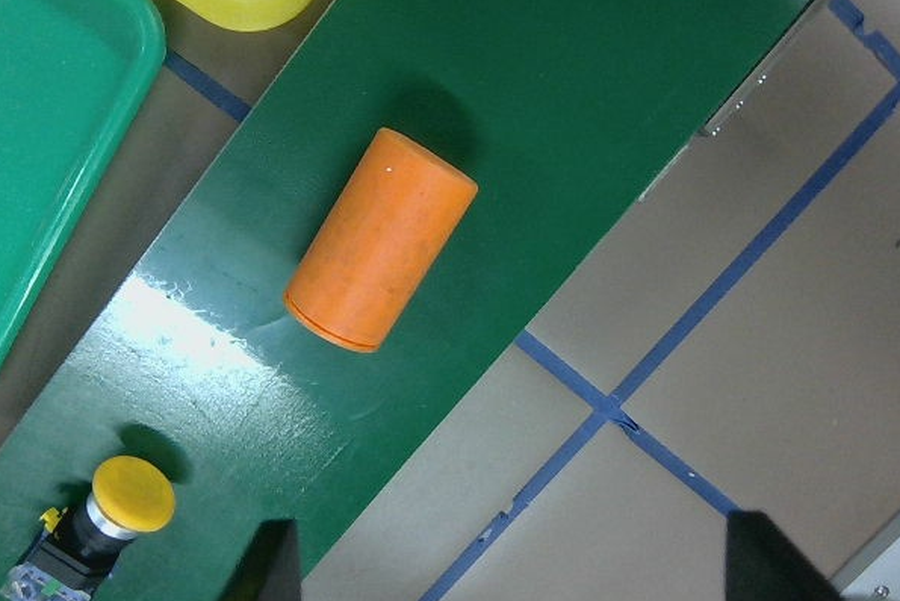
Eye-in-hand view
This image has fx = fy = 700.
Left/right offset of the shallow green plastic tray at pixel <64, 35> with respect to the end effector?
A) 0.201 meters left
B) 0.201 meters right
A
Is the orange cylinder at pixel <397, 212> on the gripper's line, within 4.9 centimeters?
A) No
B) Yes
A
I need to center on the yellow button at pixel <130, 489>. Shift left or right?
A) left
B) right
A
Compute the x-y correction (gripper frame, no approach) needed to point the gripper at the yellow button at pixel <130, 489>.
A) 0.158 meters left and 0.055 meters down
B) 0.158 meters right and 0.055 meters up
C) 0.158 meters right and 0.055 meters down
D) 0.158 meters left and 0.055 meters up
A
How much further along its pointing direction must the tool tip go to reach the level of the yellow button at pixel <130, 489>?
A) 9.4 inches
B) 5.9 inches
B
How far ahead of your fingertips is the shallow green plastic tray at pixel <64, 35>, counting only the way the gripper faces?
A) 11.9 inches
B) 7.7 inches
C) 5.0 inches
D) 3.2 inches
B
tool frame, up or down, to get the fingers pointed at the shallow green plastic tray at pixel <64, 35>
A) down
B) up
B
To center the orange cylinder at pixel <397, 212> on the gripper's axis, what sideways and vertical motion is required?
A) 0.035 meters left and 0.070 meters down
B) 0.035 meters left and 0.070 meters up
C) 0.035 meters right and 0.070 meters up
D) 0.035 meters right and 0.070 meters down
B
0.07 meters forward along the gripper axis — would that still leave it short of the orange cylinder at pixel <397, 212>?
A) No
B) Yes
B
